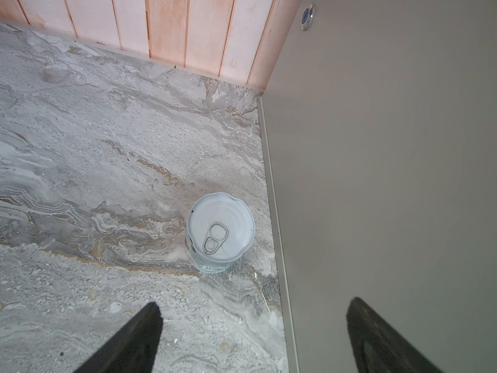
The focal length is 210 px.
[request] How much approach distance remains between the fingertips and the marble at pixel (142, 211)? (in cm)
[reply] ~16.8 centimetres
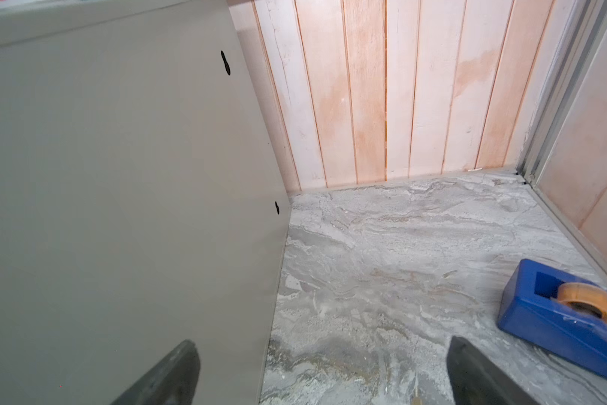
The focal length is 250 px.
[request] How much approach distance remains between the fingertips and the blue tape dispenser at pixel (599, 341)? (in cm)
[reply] ~9.5 centimetres
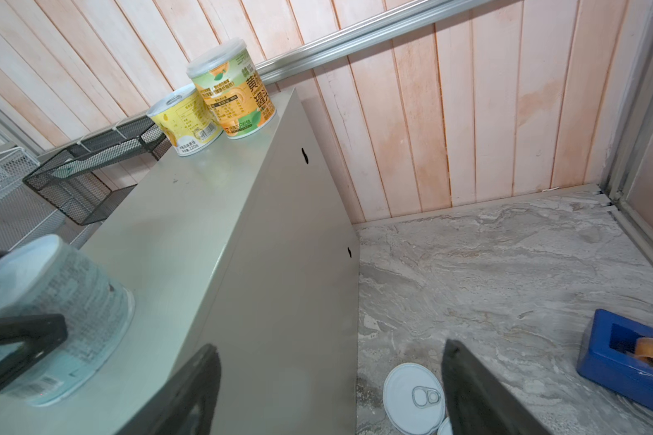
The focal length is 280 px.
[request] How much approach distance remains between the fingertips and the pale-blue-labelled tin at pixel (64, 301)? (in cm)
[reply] ~5.9 centimetres
